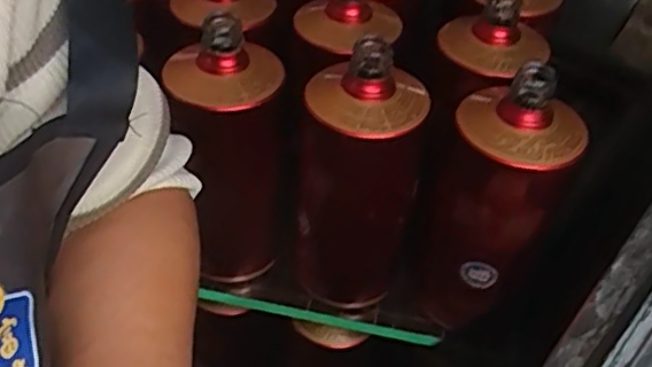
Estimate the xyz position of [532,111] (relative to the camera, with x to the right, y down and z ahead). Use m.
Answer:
(0.123, -0.043, 0.417)

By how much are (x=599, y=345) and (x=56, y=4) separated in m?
0.298

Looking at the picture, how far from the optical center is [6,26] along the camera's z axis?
22.2 cm

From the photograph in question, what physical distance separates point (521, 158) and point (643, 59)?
1.909ft

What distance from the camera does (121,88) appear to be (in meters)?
0.250

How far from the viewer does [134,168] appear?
321 millimetres

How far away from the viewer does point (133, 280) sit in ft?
0.968

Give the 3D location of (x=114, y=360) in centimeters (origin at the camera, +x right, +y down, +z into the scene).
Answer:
(-7.9, 6.7, 25.9)

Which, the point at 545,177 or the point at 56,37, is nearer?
the point at 56,37

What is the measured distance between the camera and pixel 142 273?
0.985 ft

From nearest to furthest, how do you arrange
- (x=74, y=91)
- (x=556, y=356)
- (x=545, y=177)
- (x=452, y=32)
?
(x=74, y=91), (x=556, y=356), (x=545, y=177), (x=452, y=32)

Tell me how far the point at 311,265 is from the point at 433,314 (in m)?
0.100

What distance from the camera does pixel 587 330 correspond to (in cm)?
36.4

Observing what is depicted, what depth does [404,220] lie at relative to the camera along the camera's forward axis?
48.4cm

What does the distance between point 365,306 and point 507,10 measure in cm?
24.3

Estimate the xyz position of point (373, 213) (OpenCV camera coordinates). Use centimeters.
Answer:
(3.3, 2.1, 47.9)

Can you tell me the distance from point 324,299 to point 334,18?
8.42 inches

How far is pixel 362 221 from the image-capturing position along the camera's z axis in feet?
1.575

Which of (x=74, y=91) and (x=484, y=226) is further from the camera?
(x=484, y=226)

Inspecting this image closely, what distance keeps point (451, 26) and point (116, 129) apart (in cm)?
34.5

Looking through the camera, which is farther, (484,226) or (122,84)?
(484,226)

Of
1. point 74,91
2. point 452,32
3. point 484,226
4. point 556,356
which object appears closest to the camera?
point 74,91

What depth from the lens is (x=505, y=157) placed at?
1.378 ft
